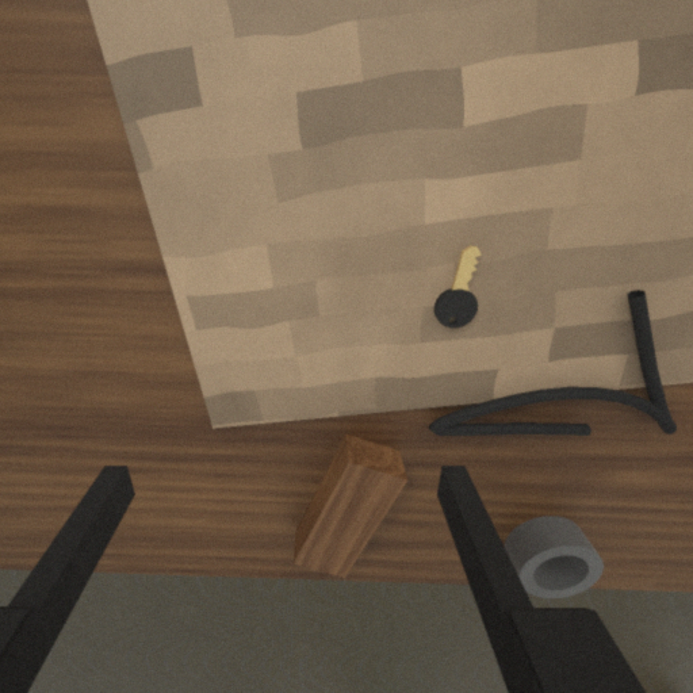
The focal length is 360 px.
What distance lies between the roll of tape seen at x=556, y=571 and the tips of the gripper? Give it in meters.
0.233 m

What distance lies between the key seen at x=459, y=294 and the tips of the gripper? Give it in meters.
0.109 m

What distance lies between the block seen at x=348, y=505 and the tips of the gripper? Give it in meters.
0.104 m

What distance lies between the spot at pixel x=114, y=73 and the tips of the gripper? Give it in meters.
0.158 m

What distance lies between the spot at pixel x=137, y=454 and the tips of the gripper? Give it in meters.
0.142 m

